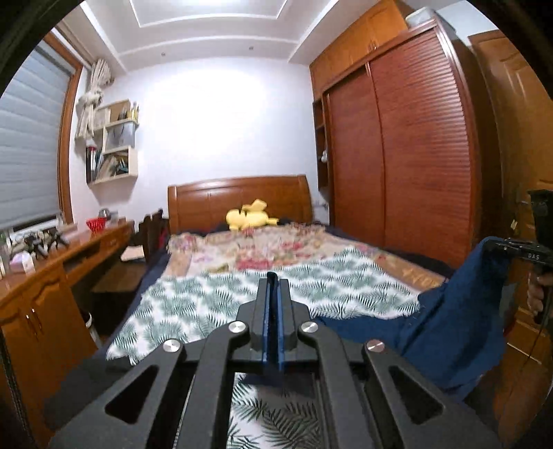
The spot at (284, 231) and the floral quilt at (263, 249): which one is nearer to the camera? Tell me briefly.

The floral quilt at (263, 249) is closer.

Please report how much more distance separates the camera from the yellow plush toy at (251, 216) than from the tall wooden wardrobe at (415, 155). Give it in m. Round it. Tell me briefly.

My estimate is 1.0 m.

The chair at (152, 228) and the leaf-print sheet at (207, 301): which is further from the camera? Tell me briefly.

The farther one is the chair.

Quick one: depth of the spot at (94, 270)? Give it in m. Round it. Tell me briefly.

About 1.1 m.

